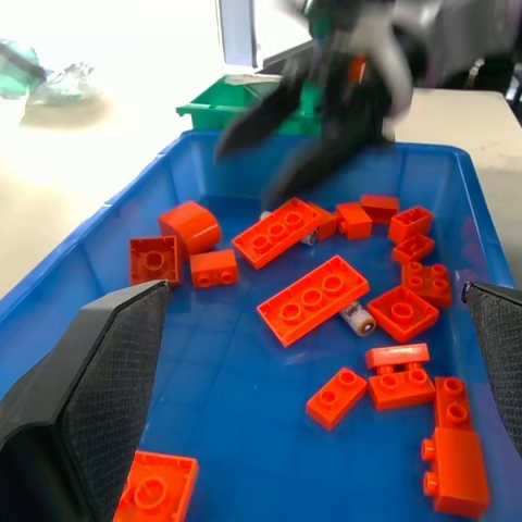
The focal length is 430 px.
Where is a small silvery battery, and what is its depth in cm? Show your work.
Pixel: (358, 317)
Endpoints: (347, 306), (370, 332)
Apparent size = sqrt((370 - 347)**2 + (332 - 306)**2) = 35 px
Actual size ~ 2.0 cm
Depth = focal length * actual size / apparent size = 430 * 2.0 / 35 = 24.6 cm
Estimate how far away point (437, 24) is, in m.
0.241
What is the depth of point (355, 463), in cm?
19.4
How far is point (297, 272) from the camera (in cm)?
30.3
